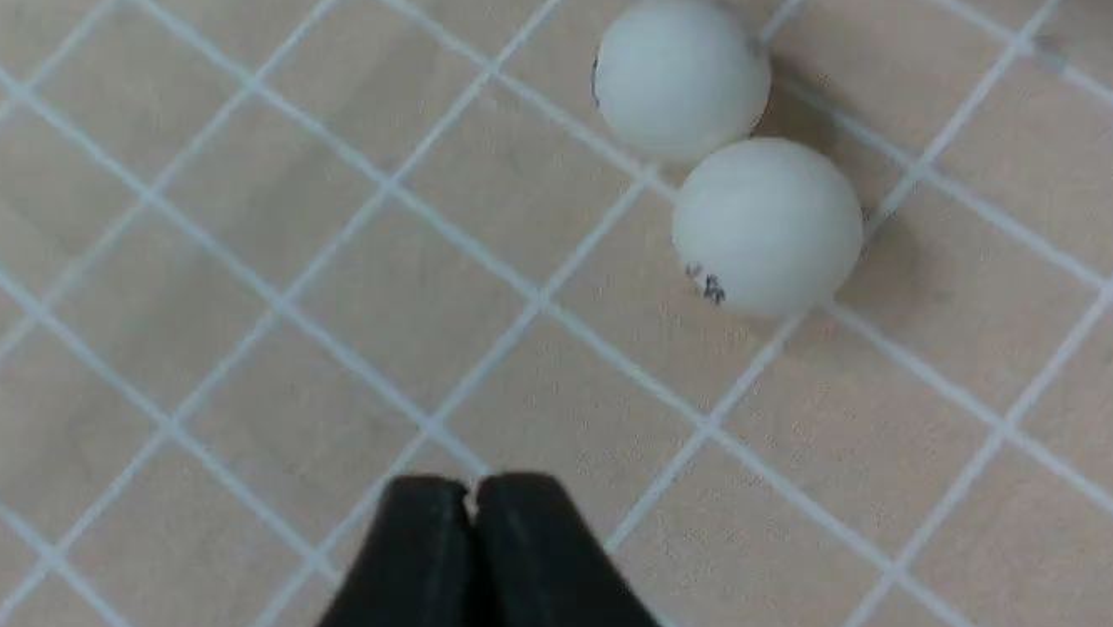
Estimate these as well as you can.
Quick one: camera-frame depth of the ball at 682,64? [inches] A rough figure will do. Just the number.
13
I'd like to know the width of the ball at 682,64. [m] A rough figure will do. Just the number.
0.04
